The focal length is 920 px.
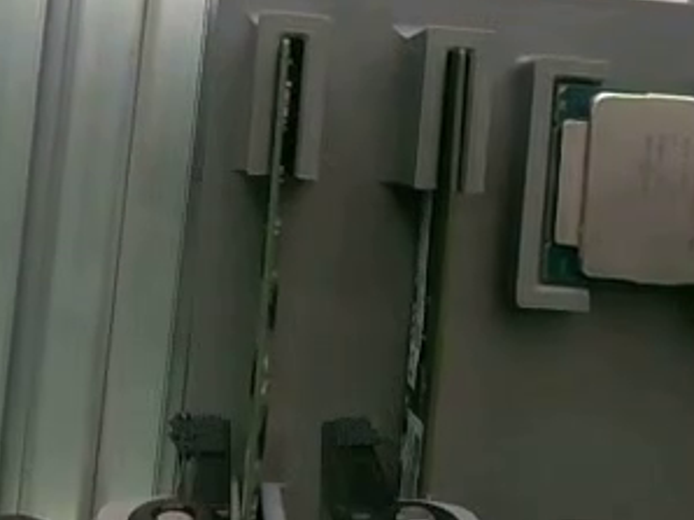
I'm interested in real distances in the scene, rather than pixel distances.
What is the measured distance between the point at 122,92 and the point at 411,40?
7.1 cm

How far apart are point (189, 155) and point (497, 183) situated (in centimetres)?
7.4

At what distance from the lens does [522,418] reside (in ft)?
0.767

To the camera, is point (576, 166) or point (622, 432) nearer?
point (576, 166)

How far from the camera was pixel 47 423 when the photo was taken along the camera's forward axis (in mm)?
224

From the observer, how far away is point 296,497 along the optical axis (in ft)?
0.742

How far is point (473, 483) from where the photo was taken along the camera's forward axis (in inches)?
9.21

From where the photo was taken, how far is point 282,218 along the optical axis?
0.718 ft

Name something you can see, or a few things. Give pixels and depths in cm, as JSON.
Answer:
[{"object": "grey tray", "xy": [615, 427], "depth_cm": 23.8}]

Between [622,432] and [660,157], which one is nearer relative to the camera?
[660,157]

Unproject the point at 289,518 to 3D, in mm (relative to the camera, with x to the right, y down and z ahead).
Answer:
(-14, 61, 227)

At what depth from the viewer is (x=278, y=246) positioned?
212 millimetres

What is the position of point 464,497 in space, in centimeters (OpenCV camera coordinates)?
(2.8, 5.7, 23.4)

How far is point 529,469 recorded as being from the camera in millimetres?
236

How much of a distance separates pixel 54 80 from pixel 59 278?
0.049 meters

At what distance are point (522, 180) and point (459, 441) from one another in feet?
0.213

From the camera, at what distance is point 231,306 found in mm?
222

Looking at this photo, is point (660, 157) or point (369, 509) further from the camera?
point (660, 157)
